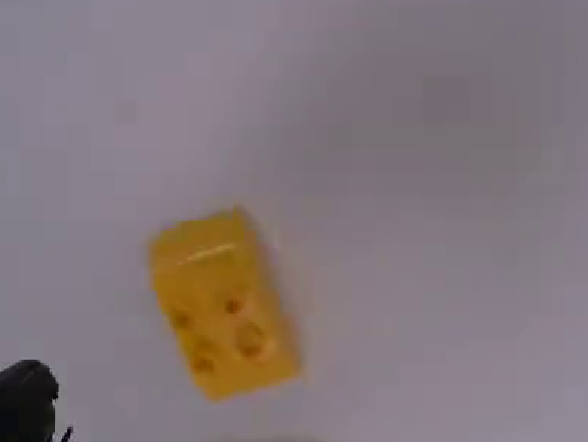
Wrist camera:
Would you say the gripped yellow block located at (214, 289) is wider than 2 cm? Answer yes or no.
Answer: Yes
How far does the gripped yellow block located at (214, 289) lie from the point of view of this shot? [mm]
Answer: Around 172 mm
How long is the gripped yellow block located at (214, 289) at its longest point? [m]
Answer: Around 0.056 m
